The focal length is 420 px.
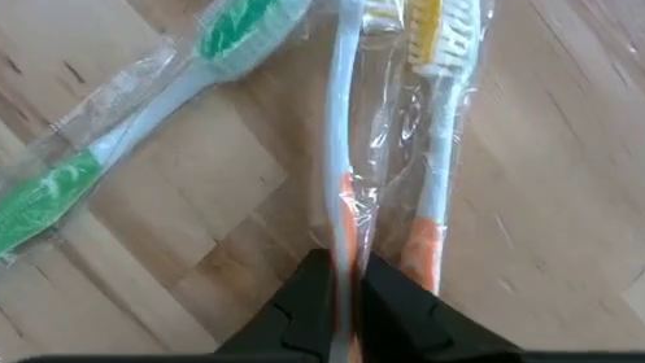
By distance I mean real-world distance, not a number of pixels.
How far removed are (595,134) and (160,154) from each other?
11.8cm

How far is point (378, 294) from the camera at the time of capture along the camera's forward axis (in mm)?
78

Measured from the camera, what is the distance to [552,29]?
11.8 cm

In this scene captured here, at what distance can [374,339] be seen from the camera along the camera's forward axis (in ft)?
0.26

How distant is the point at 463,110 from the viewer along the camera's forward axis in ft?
0.37

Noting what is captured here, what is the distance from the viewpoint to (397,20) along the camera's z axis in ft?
0.34

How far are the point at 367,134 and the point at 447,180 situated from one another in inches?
0.90

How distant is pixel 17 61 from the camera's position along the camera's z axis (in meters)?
0.10

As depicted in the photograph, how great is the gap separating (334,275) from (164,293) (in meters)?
0.04

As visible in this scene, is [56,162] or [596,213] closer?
[56,162]

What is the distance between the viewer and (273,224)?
0.11 metres

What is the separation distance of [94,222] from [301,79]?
0.06 meters

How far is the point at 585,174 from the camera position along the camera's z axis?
4.70 inches

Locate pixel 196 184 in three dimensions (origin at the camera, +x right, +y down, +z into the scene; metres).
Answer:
(-0.032, 0.001, 0.105)

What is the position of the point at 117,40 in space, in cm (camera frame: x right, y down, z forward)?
(-5.1, -3.5, 10.2)

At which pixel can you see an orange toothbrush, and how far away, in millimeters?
(339, 153), 103 millimeters
